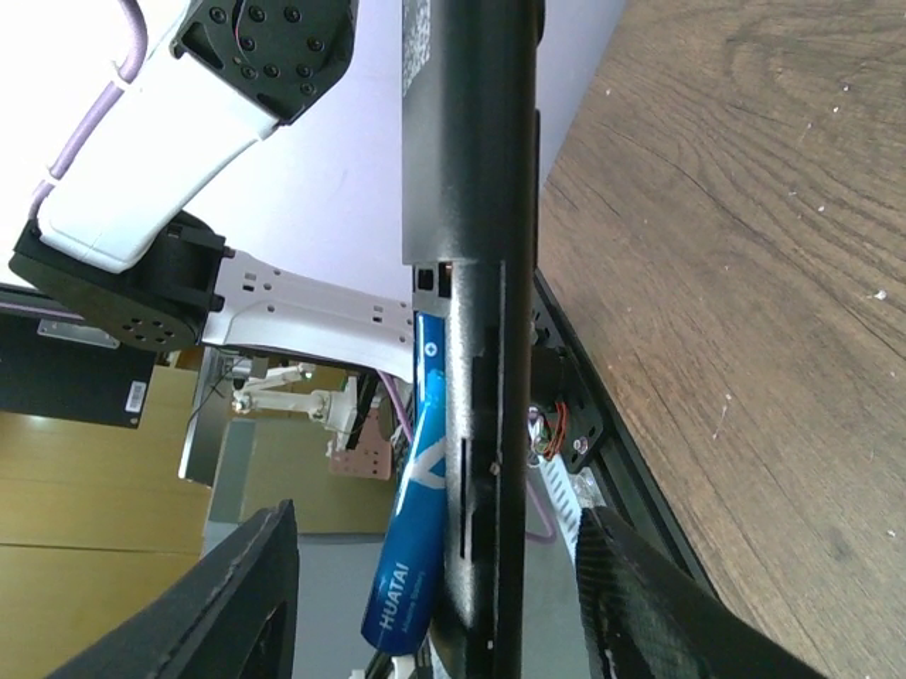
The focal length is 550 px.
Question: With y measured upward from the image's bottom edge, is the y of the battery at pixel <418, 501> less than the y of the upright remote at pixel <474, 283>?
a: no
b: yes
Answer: b: yes

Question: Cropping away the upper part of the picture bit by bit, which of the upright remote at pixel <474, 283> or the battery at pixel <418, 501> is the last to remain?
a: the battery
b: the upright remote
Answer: a: the battery

